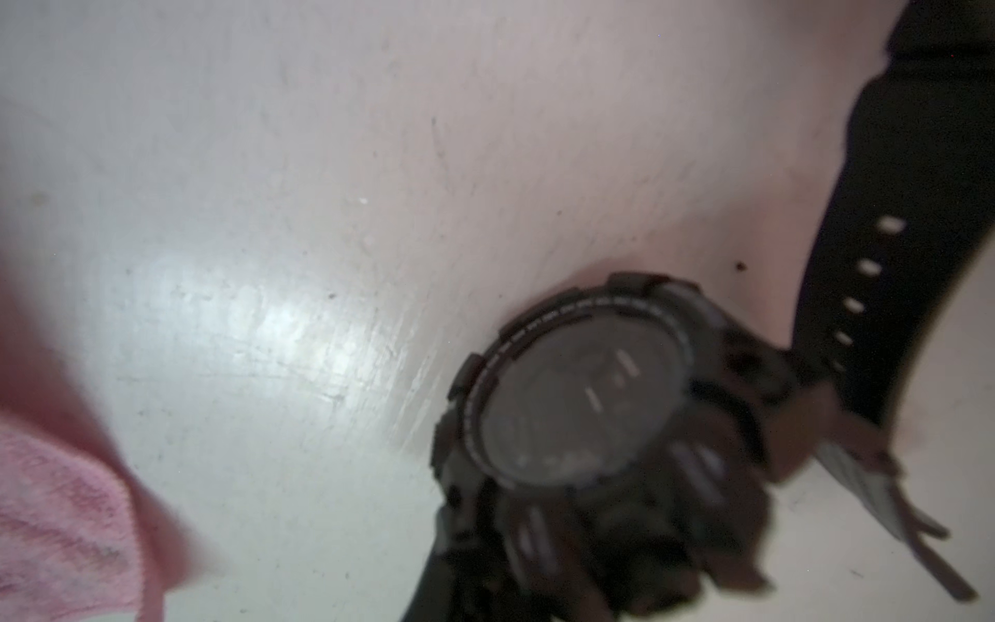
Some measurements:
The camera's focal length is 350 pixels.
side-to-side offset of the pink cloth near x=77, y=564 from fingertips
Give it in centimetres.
left: 13.1
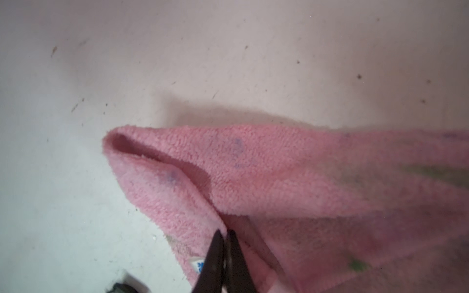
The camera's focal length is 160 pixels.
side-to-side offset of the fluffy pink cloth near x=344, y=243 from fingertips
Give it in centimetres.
right: 6.3
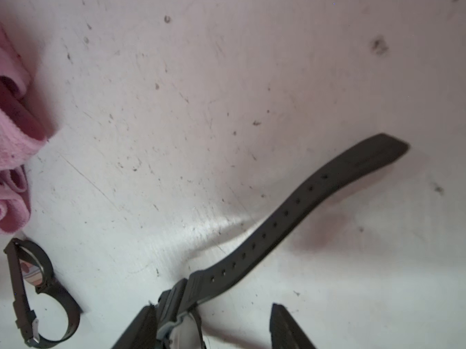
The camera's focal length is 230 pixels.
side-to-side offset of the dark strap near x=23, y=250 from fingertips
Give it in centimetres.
left: 16.3
